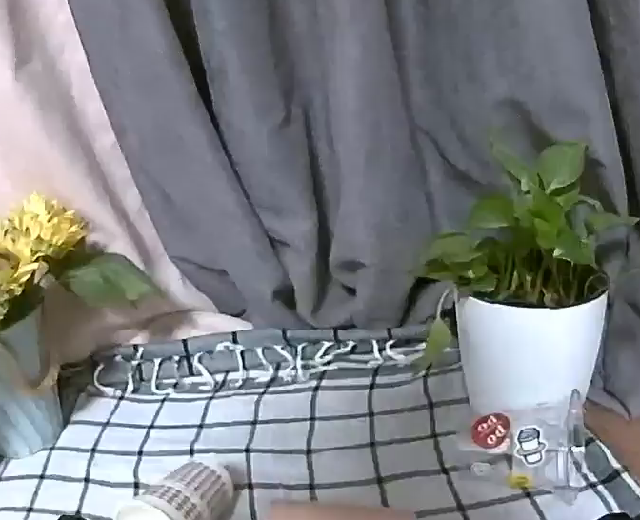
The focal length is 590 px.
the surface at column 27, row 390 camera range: 55.8 cm
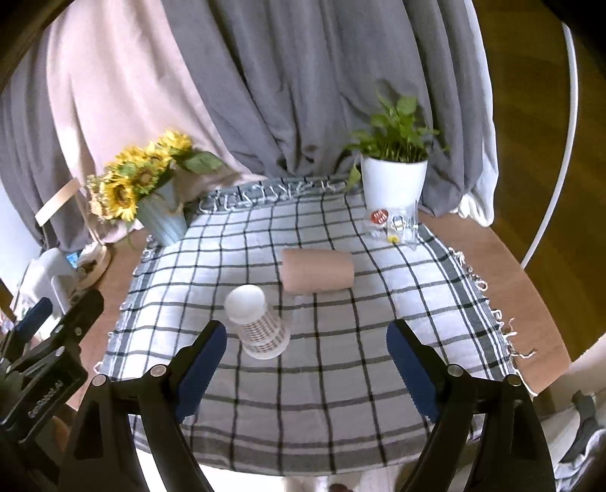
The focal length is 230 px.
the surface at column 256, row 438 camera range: 21.6 cm
